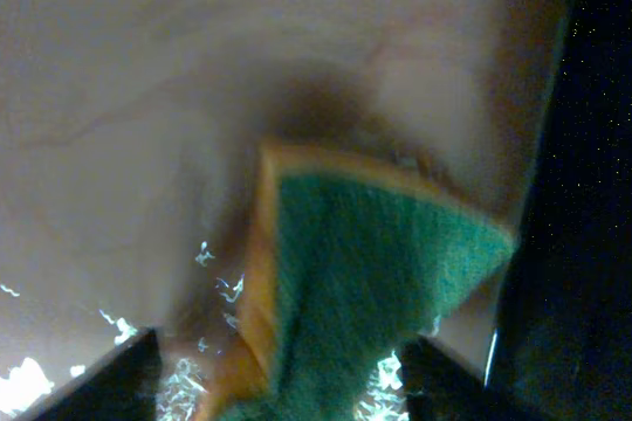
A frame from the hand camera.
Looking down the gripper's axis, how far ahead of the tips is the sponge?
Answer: 0.5cm.
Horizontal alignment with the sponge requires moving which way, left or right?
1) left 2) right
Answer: 2
